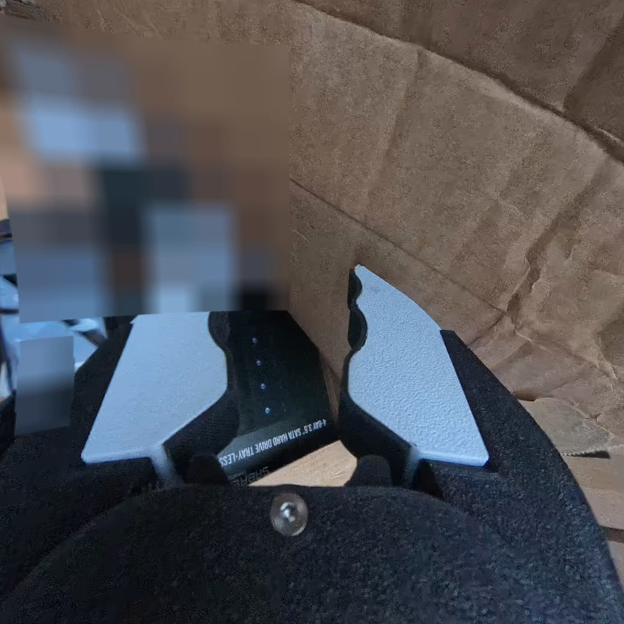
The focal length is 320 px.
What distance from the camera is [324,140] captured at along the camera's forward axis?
122 mm

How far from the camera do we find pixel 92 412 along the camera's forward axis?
0.216 feet

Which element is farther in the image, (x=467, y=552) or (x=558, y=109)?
(x=558, y=109)

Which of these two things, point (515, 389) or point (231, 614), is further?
point (515, 389)

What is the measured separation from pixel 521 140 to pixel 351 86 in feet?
0.177

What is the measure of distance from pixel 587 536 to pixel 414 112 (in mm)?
101

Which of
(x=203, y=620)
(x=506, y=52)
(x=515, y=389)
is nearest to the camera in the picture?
(x=203, y=620)

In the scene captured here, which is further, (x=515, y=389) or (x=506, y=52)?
(x=515, y=389)

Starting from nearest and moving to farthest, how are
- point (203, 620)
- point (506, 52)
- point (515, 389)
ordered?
point (203, 620)
point (506, 52)
point (515, 389)

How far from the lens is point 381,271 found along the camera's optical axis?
14.7cm

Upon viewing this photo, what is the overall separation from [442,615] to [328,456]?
36.2 cm

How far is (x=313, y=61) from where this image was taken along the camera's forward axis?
0.341ft

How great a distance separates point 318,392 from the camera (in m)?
0.455

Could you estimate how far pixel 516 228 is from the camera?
0.094 meters

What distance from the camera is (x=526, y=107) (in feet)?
0.242

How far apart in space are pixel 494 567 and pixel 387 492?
0.051 feet

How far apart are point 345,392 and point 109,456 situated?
4.8 centimetres

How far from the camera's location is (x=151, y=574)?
0.044m

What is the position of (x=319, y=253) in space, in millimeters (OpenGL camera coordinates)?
(4, 34, -178)

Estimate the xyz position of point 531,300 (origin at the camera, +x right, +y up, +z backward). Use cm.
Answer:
(6.8, 0.5, -10.5)

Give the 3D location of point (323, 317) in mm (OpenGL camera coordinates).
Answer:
(7, -2, -229)

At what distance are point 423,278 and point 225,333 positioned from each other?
0.260 ft

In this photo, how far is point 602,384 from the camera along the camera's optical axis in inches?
4.28
